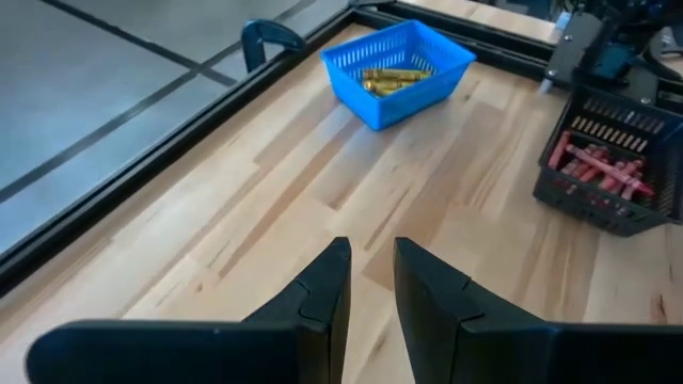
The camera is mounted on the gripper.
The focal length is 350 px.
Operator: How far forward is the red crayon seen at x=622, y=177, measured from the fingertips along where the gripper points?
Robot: 8.8 in
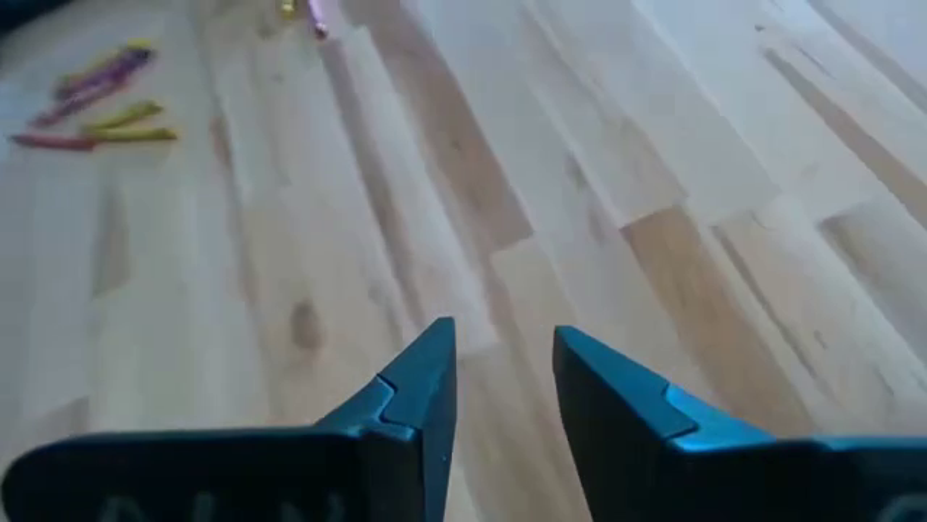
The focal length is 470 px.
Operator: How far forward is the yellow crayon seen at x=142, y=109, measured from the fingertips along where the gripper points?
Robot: 12.4 in
